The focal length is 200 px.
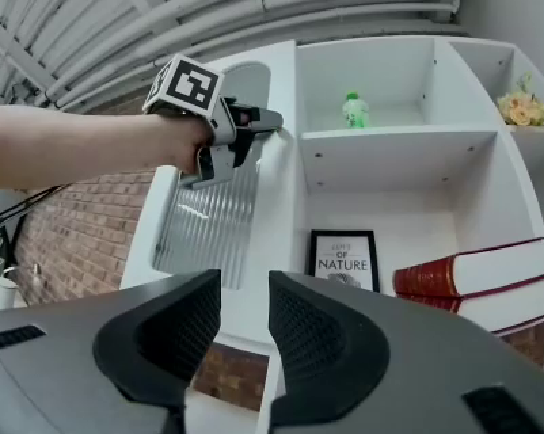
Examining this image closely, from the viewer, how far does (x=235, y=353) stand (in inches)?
19.88

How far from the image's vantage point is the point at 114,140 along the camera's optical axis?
161 millimetres

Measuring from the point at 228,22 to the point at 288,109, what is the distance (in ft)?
3.166

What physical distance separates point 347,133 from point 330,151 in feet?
0.174

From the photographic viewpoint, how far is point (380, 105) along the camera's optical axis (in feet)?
1.888

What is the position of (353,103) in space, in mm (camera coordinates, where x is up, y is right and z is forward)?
(260, 203, 429)

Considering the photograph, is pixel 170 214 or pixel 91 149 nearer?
pixel 91 149

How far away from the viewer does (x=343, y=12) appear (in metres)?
0.699

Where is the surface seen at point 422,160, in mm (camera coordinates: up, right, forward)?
(99, 312, 368)

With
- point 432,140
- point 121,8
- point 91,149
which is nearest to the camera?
point 91,149

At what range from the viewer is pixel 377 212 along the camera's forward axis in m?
0.498

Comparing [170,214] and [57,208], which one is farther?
[57,208]

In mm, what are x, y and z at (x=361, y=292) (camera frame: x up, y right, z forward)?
(-34, 39, 90)

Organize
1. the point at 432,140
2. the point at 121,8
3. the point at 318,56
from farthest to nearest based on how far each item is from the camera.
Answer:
the point at 121,8, the point at 318,56, the point at 432,140

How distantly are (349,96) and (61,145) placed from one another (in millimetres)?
571

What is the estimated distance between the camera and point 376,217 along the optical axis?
19.53 inches

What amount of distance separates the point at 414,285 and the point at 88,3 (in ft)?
7.939

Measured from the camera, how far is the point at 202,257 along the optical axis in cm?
31.7

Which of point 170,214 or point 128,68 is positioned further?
point 128,68

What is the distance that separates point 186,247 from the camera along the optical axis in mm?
330

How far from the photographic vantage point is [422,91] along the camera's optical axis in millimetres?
492

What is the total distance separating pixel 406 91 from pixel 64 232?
177.9 centimetres

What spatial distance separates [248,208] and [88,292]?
0.944m
